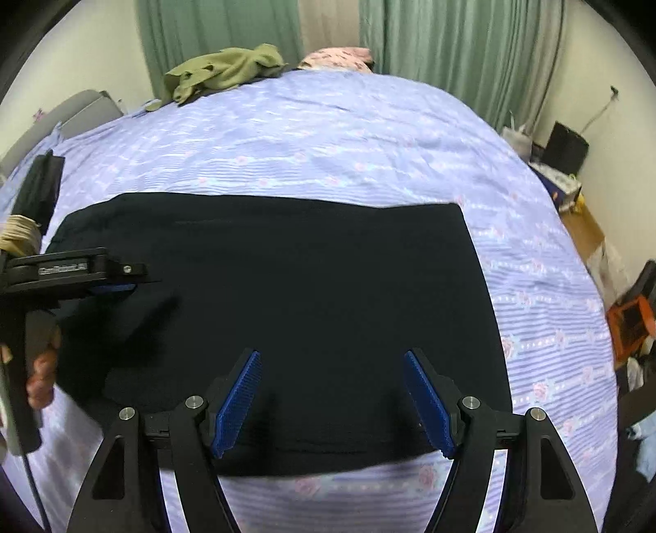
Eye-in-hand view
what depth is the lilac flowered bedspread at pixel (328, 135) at Its depth is about 37.3 cm.
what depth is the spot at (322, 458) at Its depth is about 13.1 cm.
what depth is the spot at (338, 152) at Its depth is about 33.9 cm.
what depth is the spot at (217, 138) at Its depth is about 38.0 cm.
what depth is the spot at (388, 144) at Its depth is about 36.8 cm.
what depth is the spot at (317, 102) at Its depth is about 50.5 cm.
